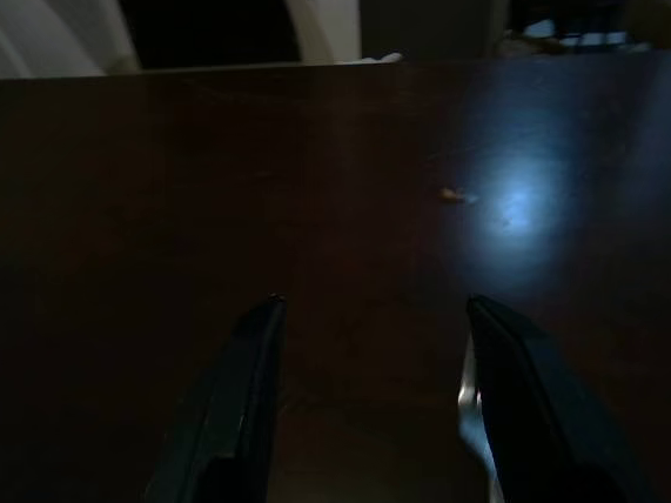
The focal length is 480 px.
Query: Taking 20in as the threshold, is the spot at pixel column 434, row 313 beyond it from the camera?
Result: no
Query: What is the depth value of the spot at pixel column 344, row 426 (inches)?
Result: 8.3in
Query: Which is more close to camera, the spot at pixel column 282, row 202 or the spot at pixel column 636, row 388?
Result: the spot at pixel column 636, row 388
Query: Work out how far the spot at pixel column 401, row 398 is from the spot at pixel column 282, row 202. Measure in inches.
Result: 7.0in
